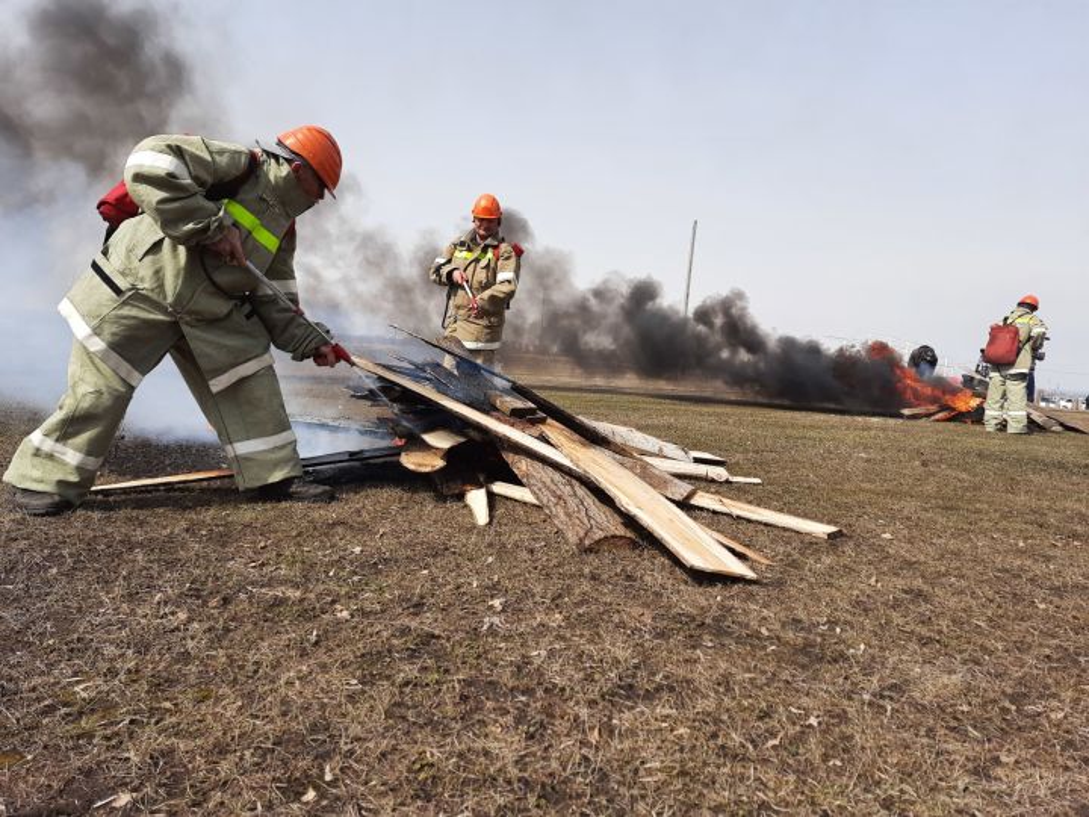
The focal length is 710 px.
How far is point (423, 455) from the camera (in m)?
4.410
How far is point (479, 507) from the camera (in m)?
4.211
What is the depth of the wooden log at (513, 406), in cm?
493.8
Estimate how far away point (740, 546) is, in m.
3.705
